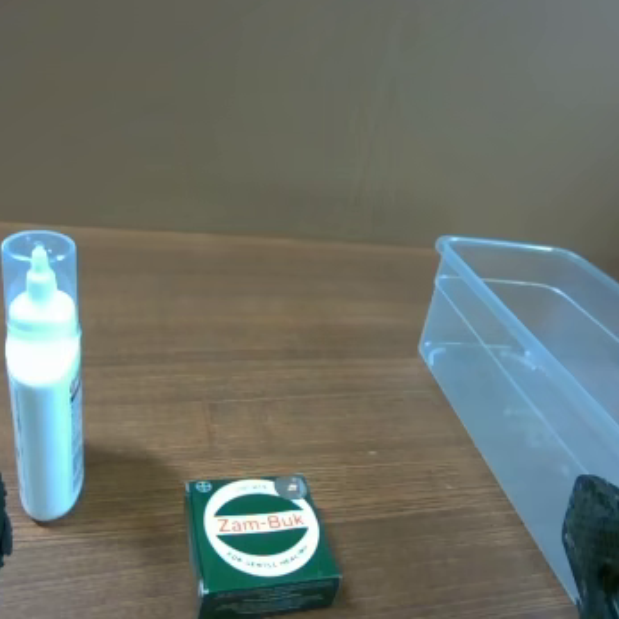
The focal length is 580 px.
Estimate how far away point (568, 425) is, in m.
0.30
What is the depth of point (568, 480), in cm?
30.3
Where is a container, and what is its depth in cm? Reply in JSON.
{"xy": [552, 327], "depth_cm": 49.1}
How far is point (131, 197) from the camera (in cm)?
58.1
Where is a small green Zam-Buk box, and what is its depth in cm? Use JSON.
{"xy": [266, 573], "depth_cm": 25.6}
